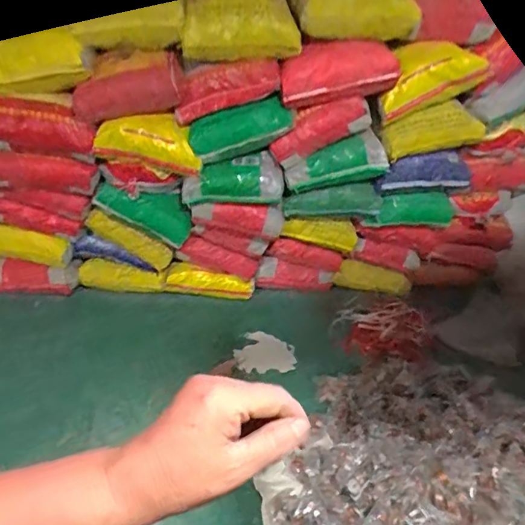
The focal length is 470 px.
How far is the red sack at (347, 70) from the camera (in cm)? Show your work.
Edge pixels: (280, 81), (398, 60)
True size ≈ 37.9 cm
Size in pixels = √((398 - 280)² + (81 - 60)²) = 120 px
Distance from the camera = focal length · true size / size in pixels = 470 · 37.9 / 120 = 148.4 cm
